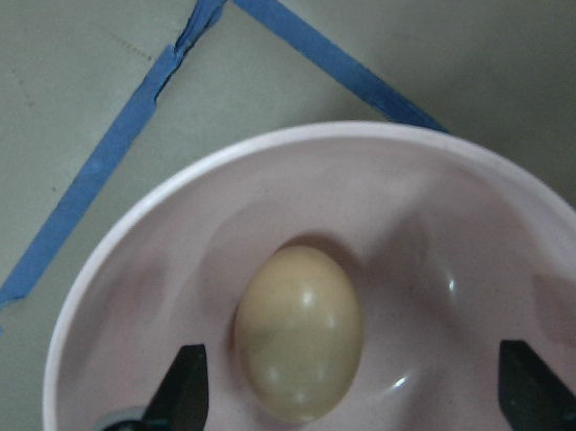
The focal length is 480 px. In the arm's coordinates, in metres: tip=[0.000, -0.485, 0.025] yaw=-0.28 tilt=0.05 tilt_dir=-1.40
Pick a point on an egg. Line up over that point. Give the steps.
Egg: at (299, 317)
Spot straight below the gripper: (349, 355)
Error right in the image: about -0.016 m
Error up in the image: about 0.017 m
Image right, in the arm's axes = (cos(yaw), sin(yaw)) = (cos(-0.28), sin(-0.28)) = (0.961, -0.276)
Image up, in the arm's axes = (-sin(yaw), cos(yaw)) = (0.276, 0.961)
Move = error right * image right + error up * image up = -0.016 * (0.961, -0.276) + 0.017 * (0.276, 0.961) = (-0.011, 0.021) m
Goal = tip + move = (0.000, -0.485) + (-0.011, 0.021) = (-0.011, -0.464) m
Distance to move = sqrt((-0.011)^2 + 0.021^2) = 0.024 m
Lined up to begin with (within 0.02 m)? 0.024 >= 0.02, so no
